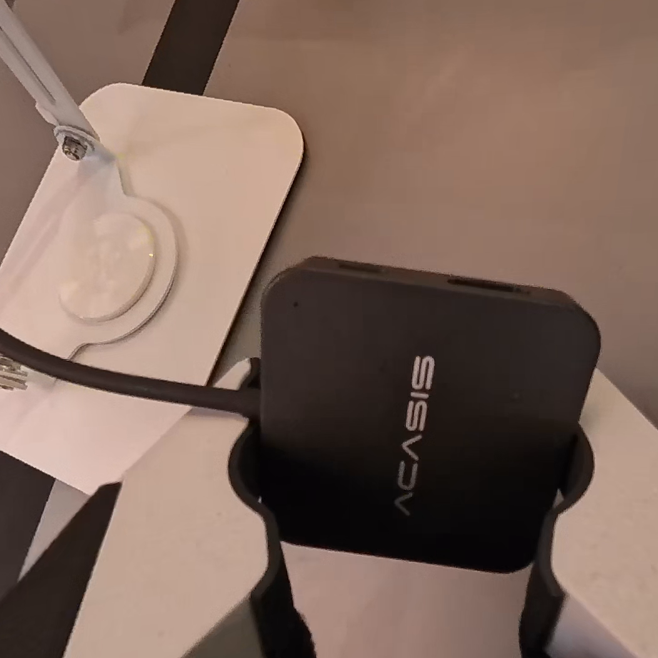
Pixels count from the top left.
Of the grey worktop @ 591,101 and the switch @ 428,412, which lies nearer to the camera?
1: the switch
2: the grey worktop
1: the switch

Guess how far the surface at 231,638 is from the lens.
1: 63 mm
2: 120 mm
1: 63 mm

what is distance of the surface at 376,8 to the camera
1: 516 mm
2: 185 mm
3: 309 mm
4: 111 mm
3: 309 mm

